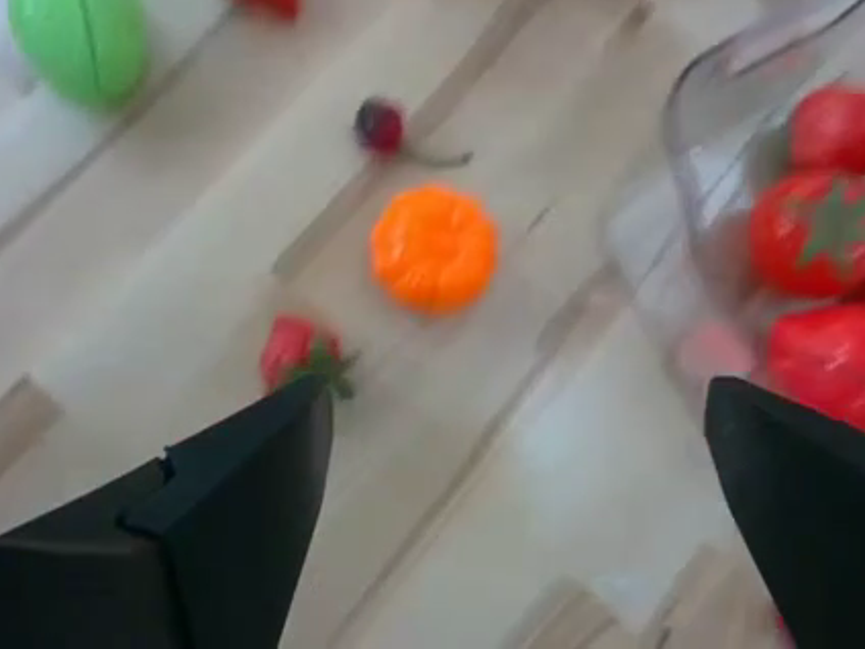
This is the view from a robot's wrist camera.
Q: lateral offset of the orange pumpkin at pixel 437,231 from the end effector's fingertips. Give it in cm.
Left 2.1 cm.

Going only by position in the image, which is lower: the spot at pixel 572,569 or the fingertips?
The spot at pixel 572,569.

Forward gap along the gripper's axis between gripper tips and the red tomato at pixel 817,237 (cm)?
16.1 cm.

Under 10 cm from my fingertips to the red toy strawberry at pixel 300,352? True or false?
False.

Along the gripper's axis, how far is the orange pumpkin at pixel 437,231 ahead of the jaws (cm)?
15.6 cm.

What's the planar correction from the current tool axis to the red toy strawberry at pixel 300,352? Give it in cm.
Left 7.2 cm and down 5.4 cm.

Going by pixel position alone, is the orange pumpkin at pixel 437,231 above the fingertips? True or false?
True.

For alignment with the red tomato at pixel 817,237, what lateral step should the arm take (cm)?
Right 13.3 cm.

